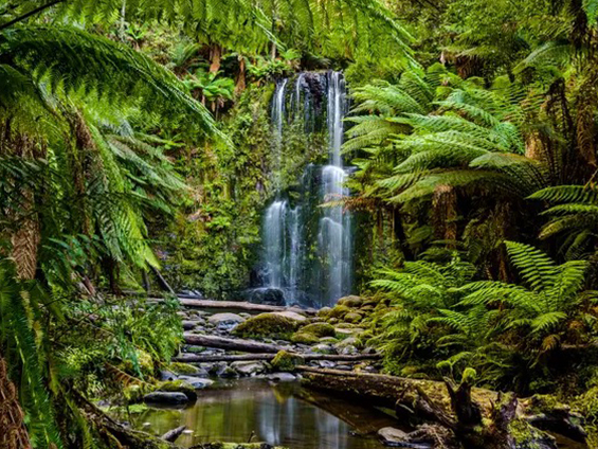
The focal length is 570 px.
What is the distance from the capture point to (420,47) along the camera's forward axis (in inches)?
399

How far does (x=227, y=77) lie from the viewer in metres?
13.9

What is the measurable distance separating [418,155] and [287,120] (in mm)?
8117

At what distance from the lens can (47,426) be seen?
1.02 metres

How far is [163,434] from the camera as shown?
2.98 metres

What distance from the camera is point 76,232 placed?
144 cm

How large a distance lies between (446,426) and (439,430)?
50 mm

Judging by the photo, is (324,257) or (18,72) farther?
(324,257)

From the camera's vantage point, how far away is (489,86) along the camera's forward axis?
8.27m

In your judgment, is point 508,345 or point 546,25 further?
point 546,25

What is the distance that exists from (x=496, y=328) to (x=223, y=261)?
9.00 m

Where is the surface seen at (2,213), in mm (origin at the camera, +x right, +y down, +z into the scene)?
(-701, -26, 1305)

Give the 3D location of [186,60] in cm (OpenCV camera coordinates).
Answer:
(-283, -412, 1413)

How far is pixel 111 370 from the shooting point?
1582 mm

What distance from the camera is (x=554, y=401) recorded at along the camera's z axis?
3.67 metres

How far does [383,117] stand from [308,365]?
3152 mm

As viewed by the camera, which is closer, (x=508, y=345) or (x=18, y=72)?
(x=18, y=72)

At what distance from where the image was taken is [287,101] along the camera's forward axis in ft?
43.4

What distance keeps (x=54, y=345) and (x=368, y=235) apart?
10.5 metres

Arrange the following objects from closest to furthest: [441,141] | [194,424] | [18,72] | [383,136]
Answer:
[18,72] < [194,424] < [441,141] < [383,136]

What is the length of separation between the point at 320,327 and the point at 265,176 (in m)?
6.63

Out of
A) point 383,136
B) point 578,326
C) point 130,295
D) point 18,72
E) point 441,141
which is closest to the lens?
point 18,72

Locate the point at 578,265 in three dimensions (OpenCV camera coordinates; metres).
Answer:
(1.92, 0.28, 4.11)
